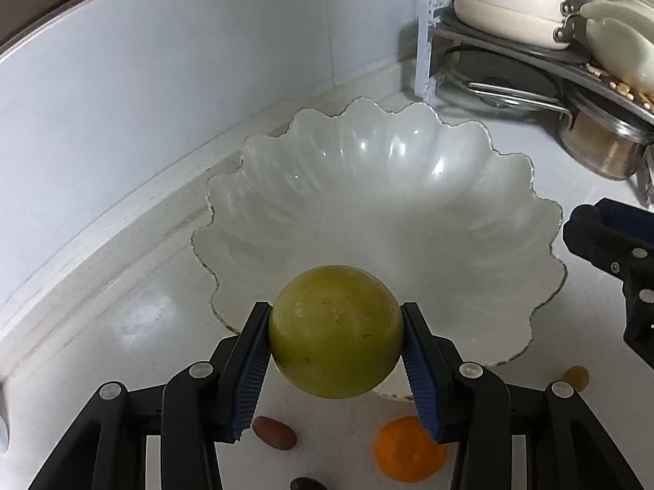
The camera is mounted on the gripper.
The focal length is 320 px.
toward the reddish-brown oval fruit located at 273,432, the camera-relative depth direction for the round green fruit located at 334,321: farther
Sliding the round green fruit located at 334,321 over to the reddish-brown oval fruit located at 273,432 would move it in the image in this vertical direction: down.
